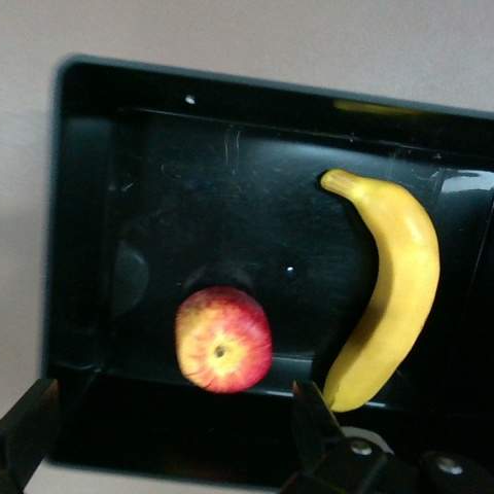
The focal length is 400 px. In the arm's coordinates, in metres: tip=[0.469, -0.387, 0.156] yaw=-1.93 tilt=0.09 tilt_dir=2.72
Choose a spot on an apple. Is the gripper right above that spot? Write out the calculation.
Apple: at (223, 340)
Going straight down, the gripper lands at: (186, 312)
Gap right in the image ≈ 0.025 m
Gap up in the image ≈ -0.014 m
Image right, in the arm's axes = (cos(yaw), sin(yaw)) = (cos(-1.93), sin(-1.93)) = (-0.352, -0.936)
Image up, in the arm's axes = (-sin(yaw), cos(yaw)) = (0.936, -0.352)
Move = gap right * image right + gap up * image up = 0.025 * (-0.352, -0.936) + (-0.014) * (0.936, -0.352) = (-0.022, -0.018) m
Target = tip + move = (0.469, -0.387) + (-0.022, -0.018) = (0.447, -0.405) m
Length of the move = sqrt((-0.022)^2 + (-0.018)^2) = 0.028 m
Lined up (within 0.02 m)? 0.028 >= 0.02, so no
